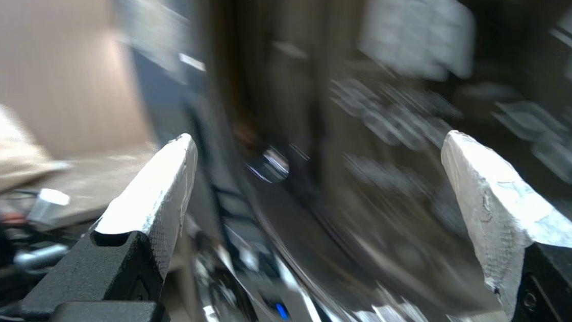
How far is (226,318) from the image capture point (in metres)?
1.158

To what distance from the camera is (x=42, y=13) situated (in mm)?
1320

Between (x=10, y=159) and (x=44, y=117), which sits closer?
(x=10, y=159)

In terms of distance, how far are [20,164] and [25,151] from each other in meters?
0.060

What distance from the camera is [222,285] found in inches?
44.15

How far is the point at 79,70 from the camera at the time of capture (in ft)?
4.773

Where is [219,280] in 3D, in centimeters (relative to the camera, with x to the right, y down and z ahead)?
(-22.7, 40.7, 113.9)

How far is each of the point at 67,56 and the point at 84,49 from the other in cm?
7.4

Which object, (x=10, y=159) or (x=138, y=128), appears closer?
(x=10, y=159)

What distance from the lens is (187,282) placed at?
1.544 meters

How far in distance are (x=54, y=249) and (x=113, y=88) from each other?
1.249 meters

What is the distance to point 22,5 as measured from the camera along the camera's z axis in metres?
1.279

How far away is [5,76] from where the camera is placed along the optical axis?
1.322 meters

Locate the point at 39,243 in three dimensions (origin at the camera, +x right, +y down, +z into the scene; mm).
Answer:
(-368, 122, 499)

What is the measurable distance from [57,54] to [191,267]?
1049 millimetres

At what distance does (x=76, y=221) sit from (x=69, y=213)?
0.046 meters

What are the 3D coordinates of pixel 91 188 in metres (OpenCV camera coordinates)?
(-0.752, 0.106, 1.287)

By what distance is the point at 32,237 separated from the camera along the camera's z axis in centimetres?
49.7

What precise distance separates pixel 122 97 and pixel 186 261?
0.829 metres

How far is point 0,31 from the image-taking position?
1.272 m
